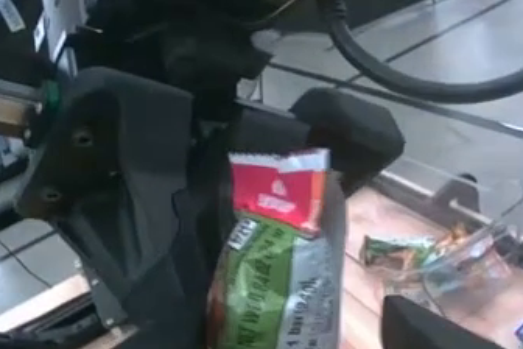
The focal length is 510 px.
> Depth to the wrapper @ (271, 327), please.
Roughly 4 inches.
